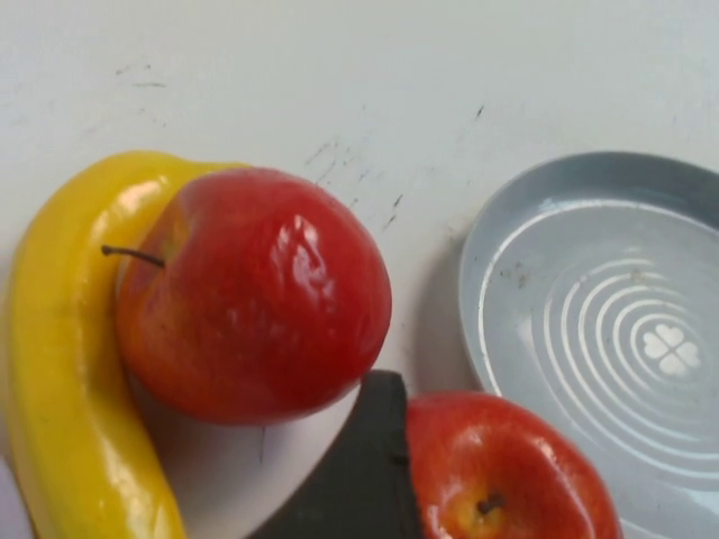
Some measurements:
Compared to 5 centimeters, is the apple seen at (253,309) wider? Yes
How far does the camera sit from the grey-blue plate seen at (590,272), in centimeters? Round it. Approx. 27 centimeters
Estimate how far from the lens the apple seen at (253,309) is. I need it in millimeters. Approx. 169 millimeters
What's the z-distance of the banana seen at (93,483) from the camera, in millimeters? Approx. 179 millimeters
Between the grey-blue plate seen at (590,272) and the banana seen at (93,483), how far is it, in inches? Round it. Approx. 8 inches
